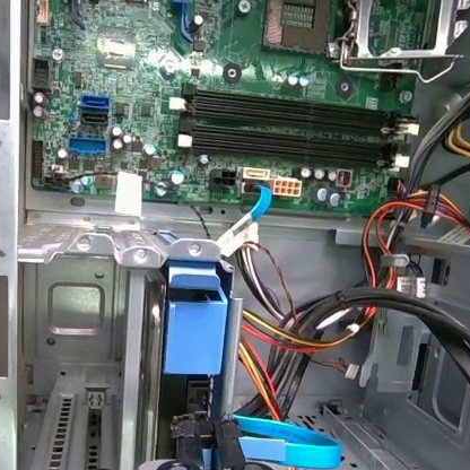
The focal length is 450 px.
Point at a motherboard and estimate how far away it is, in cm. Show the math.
Pixel: (209, 98)
Endpoints: (32, 107), (410, 107)
Apparent size = 410 − 32 = 378 px
Physical size ≈ 24.6 cm
Distance = focal length × physical size / apparent size = 450 × 24.6 / 378 = 29.3 cm
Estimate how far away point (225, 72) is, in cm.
27.8
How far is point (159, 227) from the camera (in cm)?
30.0
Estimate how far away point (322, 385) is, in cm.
34.6
